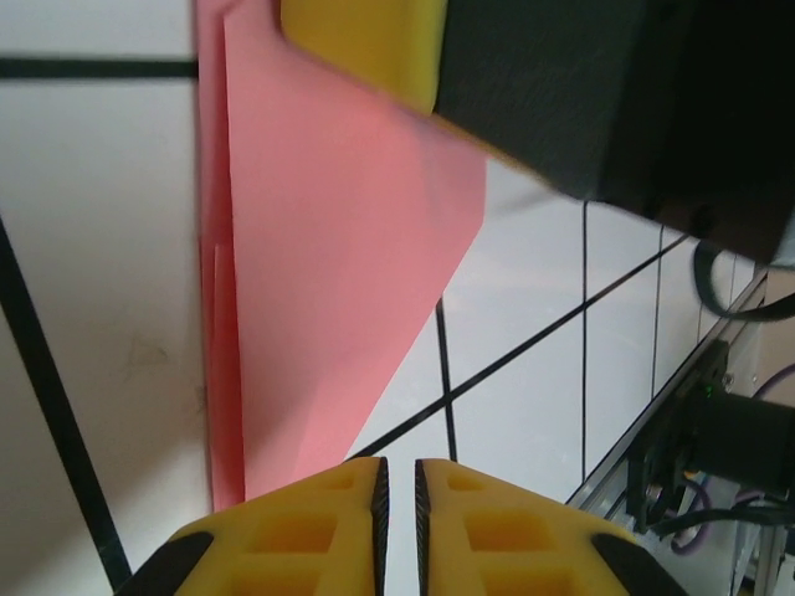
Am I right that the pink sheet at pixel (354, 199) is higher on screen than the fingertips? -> Yes.
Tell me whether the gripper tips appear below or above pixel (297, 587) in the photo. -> Above.
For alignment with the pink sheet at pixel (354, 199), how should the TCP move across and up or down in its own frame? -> 12 millimetres left / 40 millimetres up.
